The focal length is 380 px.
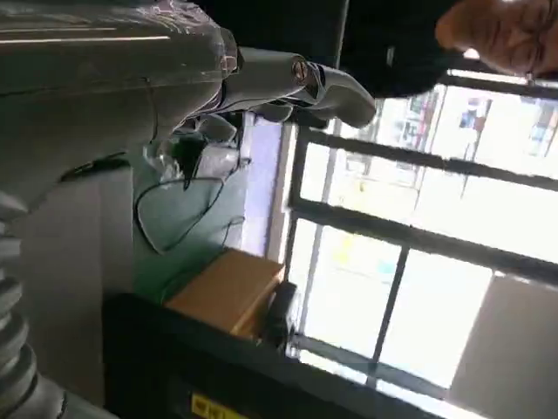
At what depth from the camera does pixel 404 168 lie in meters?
2.848

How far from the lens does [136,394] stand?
40.9cm

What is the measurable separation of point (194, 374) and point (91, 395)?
5.65 inches

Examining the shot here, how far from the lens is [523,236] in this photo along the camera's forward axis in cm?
255.5

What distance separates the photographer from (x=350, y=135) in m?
2.989

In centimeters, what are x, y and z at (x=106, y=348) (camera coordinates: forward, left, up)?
(41.8, 19.4, -15.7)

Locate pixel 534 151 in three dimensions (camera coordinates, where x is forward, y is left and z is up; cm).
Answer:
(241.1, -168.0, 38.1)

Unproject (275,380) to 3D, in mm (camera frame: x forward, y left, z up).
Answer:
(330, 3, -152)

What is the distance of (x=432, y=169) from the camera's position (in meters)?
2.765

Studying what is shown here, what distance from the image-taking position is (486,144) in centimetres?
254.0

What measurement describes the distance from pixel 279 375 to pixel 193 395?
0.103 meters

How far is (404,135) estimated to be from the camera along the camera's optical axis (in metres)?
2.786

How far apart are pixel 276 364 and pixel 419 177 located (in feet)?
8.896

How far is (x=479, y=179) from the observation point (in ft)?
8.625

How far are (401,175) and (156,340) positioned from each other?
2.732 m

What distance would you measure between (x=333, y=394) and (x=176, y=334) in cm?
16.4

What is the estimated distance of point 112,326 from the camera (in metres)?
0.408

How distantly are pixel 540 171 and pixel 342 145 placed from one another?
138.1 cm
